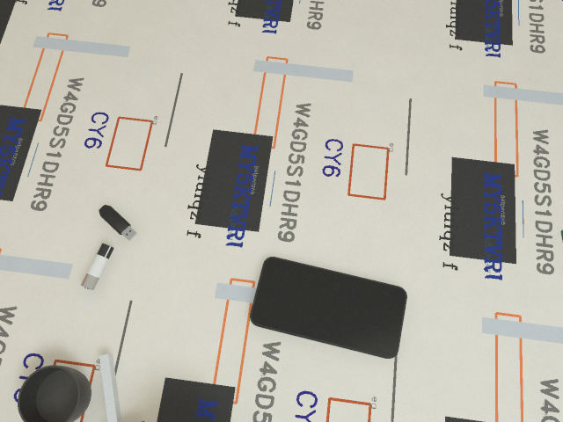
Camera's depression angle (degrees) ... 72
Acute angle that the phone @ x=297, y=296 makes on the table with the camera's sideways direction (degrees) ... 14
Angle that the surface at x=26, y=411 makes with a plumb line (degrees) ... 2
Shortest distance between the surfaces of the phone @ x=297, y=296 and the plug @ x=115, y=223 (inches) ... 5.8
